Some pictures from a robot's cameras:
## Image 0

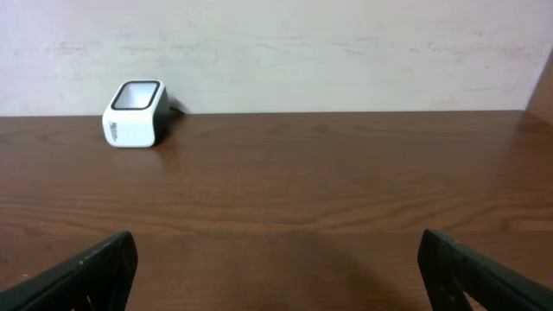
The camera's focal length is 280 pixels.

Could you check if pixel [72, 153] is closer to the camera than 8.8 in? No
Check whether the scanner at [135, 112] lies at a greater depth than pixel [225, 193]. Yes
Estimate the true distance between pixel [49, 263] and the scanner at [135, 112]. 10.0 in
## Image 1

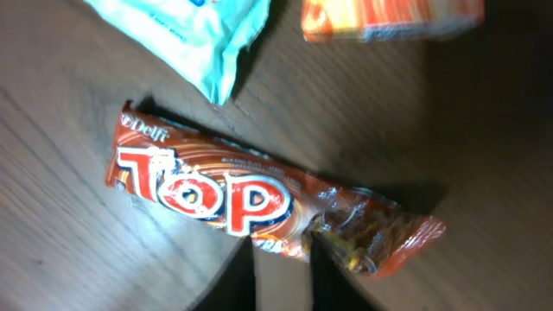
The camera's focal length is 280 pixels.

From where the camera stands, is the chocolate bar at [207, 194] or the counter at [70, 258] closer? The chocolate bar
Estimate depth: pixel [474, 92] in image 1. 5.6 in
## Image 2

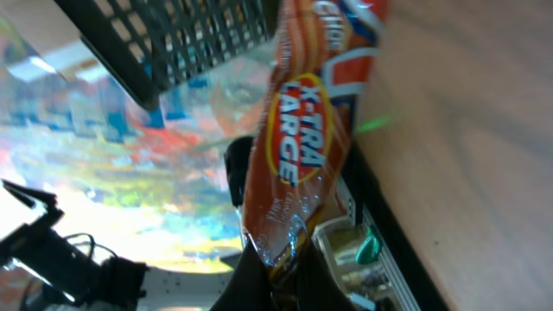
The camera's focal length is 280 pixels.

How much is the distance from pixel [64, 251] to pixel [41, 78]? 23.8 in
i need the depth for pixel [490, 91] 4.5 in
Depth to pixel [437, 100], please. 5.9 in
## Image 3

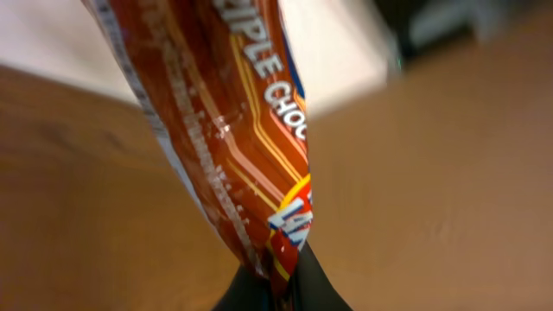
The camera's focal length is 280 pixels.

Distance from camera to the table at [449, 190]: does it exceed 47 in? No
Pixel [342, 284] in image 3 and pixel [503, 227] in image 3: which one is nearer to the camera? Pixel [503, 227] in image 3
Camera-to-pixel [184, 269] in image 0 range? 10.9 in
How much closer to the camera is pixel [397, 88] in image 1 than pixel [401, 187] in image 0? 9.3 in
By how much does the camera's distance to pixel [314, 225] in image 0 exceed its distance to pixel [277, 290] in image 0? 2.7 in
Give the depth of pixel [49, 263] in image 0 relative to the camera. 11.2 in
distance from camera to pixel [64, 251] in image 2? 16.8 in
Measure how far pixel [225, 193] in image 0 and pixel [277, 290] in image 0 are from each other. 6.1 in
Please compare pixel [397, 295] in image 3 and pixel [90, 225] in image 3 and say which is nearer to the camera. Pixel [90, 225] in image 3
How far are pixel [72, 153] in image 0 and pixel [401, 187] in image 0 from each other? 20.8 in
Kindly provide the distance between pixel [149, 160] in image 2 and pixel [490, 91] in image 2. 45.9 in
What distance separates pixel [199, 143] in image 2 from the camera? 44.4 in
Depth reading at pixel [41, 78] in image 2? 30.6 in
